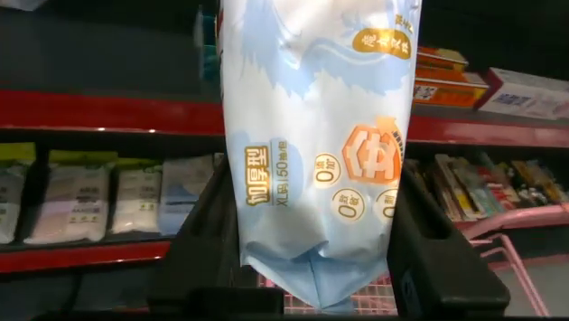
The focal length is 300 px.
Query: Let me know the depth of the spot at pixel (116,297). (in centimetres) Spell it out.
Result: Eighty-nine centimetres.
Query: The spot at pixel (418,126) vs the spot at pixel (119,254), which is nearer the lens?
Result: The spot at pixel (418,126).
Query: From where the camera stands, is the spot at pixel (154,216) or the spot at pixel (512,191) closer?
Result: The spot at pixel (154,216).
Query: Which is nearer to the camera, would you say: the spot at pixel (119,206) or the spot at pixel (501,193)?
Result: The spot at pixel (119,206).
